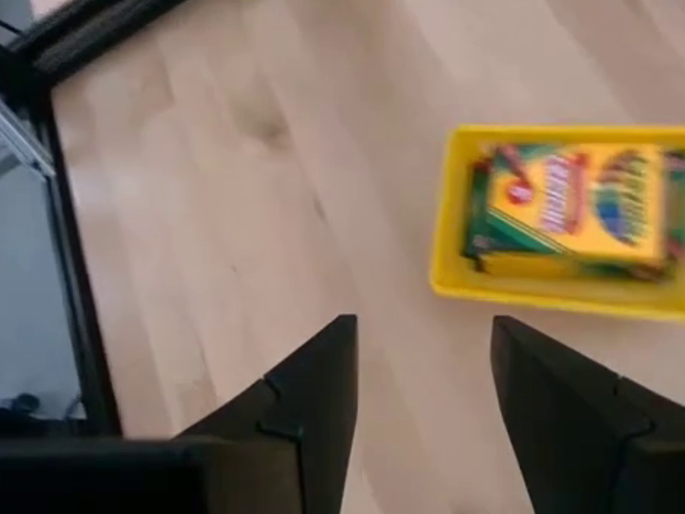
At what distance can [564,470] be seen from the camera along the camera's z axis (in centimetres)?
7.2

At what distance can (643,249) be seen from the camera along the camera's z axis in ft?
0.889

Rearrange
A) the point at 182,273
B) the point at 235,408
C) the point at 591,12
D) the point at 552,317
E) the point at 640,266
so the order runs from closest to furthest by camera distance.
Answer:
the point at 235,408 < the point at 640,266 < the point at 552,317 < the point at 591,12 < the point at 182,273

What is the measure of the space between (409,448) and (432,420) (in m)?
0.025

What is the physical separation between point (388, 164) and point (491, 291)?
13.3cm

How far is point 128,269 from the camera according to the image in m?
0.469

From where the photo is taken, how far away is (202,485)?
37mm

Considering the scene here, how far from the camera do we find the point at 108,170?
508 mm

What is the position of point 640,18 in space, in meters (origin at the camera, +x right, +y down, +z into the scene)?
(0.223, -0.179, 0.347)

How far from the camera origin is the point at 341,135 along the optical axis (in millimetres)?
418

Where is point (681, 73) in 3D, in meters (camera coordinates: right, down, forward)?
(0.242, -0.131, 0.328)

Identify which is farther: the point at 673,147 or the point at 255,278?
the point at 255,278

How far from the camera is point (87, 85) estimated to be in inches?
21.61

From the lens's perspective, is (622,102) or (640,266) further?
(622,102)

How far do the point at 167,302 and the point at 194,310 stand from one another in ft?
0.099

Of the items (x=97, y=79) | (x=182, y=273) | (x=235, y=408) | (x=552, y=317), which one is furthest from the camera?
(x=97, y=79)

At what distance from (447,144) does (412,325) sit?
0.143 m

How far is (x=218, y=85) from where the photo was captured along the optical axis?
18.93 inches

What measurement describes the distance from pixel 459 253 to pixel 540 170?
8.0 cm

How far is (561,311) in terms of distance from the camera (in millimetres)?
323

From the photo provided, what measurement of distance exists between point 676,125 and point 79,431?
0.522m

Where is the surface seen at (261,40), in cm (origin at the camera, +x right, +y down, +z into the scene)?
(-7.6, -20.7, 47.5)

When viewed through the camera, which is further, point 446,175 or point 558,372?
point 446,175
